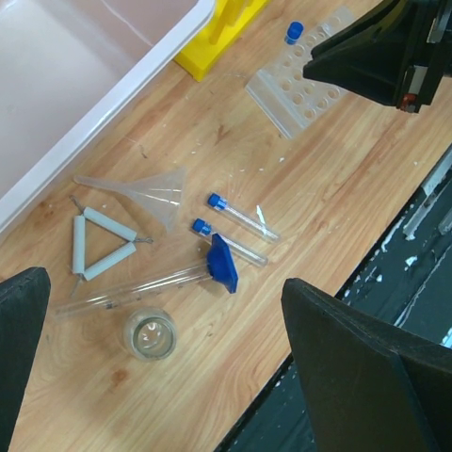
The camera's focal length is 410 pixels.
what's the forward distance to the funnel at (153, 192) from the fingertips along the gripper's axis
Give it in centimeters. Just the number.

20.9

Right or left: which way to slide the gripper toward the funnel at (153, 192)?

left

